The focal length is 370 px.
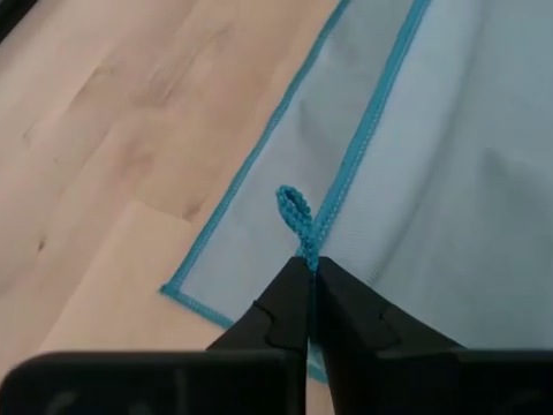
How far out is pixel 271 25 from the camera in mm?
278

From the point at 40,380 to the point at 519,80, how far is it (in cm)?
27.0

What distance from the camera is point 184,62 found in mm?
277

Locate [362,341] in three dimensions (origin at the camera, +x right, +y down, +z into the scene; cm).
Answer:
(1.4, 2.3, 6.3)

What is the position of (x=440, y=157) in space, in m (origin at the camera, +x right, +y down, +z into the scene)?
(0.091, -0.028, 0.206)

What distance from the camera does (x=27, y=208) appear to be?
0.246 meters

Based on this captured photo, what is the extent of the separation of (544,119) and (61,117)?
1.048ft

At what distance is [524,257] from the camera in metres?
0.182

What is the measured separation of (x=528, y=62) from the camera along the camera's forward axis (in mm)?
227

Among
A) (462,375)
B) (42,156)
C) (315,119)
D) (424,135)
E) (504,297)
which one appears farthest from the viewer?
(42,156)

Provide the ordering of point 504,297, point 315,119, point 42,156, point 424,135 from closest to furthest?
point 504,297
point 424,135
point 315,119
point 42,156

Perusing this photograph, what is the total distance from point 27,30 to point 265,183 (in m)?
0.277

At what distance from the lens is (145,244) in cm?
22.0

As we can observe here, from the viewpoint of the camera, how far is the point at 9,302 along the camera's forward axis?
0.719 ft

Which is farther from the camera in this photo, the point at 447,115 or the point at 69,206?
the point at 69,206

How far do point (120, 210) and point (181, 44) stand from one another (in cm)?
14.0

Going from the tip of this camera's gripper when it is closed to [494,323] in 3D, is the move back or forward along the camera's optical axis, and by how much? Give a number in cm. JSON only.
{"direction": "forward", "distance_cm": 6.3}

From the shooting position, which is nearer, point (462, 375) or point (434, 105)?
point (462, 375)

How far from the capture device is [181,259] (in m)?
0.212

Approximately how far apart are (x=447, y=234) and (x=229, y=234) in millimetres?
117

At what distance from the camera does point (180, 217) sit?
8.82 inches

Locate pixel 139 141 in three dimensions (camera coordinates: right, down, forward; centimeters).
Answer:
(-9.3, -4.5, 25.3)

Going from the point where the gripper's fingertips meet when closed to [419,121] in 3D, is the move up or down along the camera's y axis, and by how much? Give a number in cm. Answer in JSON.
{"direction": "up", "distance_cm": 6.9}

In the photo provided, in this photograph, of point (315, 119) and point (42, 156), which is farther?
point (42, 156)

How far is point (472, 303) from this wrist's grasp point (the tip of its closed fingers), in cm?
11.0

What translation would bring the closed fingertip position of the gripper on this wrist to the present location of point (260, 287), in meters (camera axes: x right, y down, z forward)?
(-0.019, 0.023, 0.089)

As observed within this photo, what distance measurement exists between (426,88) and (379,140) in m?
0.044
